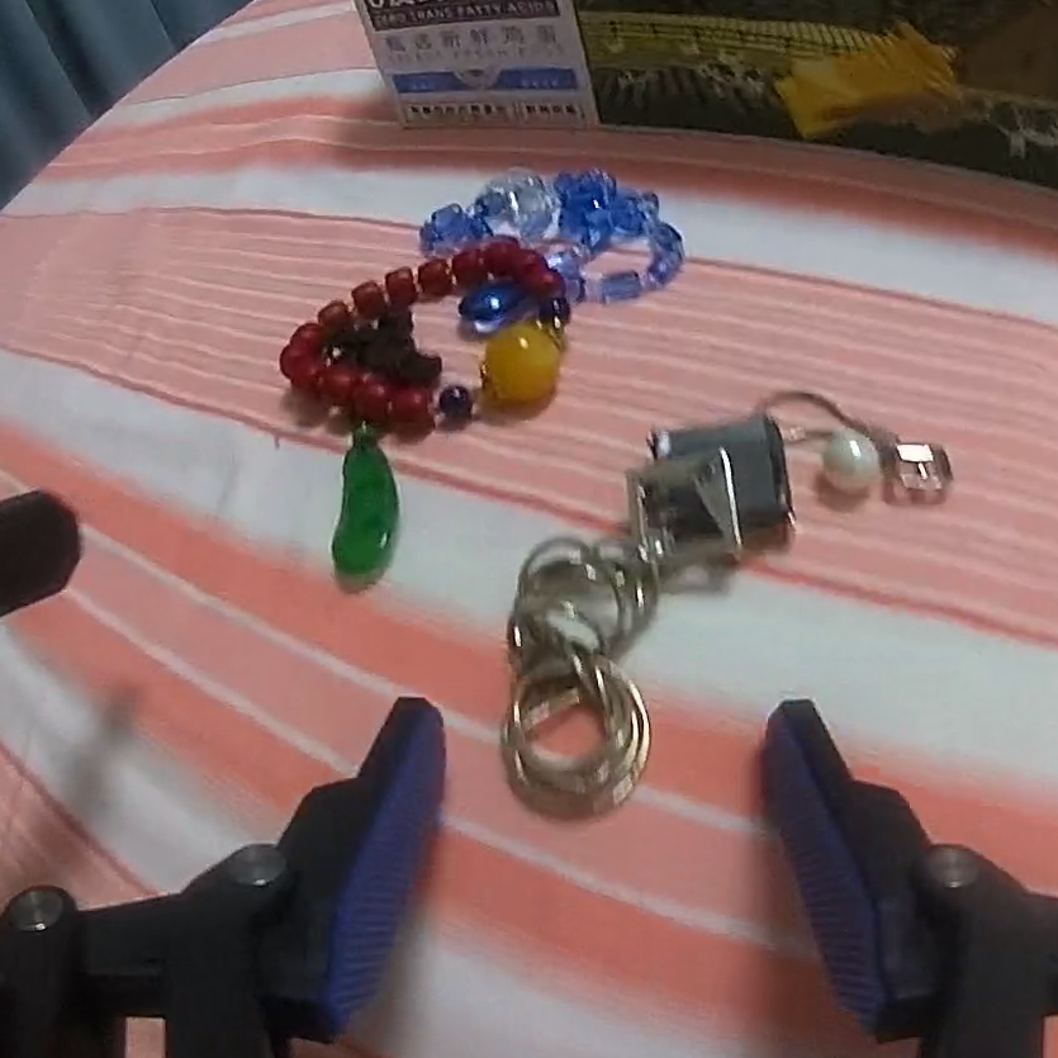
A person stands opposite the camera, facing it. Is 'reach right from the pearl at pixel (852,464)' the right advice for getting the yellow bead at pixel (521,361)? yes
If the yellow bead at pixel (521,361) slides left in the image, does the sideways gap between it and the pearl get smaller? no
